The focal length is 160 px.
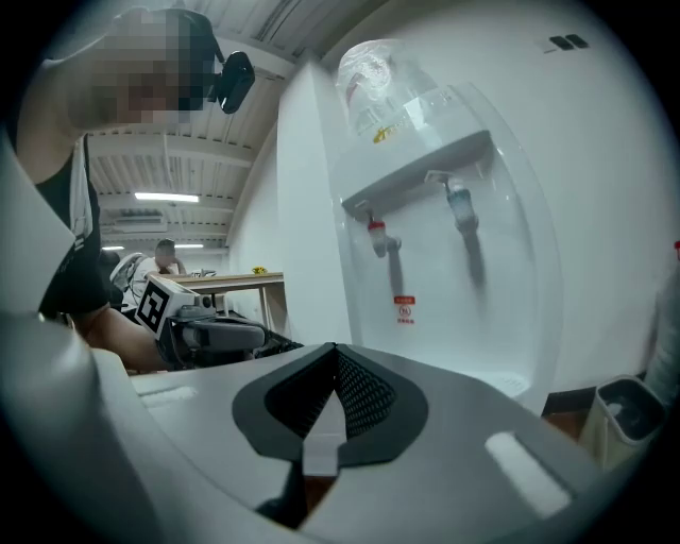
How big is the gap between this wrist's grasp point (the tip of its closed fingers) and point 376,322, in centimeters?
19.6

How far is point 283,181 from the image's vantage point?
0.97 m

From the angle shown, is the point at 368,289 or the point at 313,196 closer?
the point at 368,289

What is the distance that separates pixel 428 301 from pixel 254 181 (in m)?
3.06

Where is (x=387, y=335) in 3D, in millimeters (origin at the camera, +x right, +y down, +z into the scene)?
(86, 118, 267)

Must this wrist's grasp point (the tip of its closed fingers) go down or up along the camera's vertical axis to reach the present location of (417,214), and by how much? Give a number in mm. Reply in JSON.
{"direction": "up", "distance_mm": 136}

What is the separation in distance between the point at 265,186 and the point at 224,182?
183.6 centimetres

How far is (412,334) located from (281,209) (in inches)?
40.52

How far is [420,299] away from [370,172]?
213 mm

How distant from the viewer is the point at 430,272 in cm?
21.2

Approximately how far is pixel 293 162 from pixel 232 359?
1042 millimetres

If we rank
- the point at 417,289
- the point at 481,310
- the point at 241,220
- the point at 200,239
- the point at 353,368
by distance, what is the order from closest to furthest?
the point at 353,368 → the point at 481,310 → the point at 417,289 → the point at 241,220 → the point at 200,239

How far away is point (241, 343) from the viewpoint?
0.524 feet

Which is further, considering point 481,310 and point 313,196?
point 313,196

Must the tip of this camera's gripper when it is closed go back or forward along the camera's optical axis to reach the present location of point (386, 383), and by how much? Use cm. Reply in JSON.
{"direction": "back", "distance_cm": 4.2}

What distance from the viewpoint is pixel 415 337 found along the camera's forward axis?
229 mm

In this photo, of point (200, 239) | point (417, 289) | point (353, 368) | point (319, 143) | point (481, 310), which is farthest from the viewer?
point (200, 239)

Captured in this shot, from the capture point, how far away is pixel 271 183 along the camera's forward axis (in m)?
1.77

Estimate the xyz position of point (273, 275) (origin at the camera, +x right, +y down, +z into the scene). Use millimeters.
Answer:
(-547, 55, 1283)

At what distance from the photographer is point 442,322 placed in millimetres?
200

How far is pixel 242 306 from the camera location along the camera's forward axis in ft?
11.09

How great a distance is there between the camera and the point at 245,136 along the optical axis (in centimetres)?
188.1

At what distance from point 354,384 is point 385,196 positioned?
0.27 m

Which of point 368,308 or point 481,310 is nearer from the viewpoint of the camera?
point 481,310

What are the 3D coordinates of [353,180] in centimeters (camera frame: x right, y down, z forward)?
(2.5, -15.7, 26.0)

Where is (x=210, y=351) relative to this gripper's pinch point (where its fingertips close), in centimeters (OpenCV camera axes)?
(-14.5, 4.5, 4.2)

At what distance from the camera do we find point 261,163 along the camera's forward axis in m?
2.09
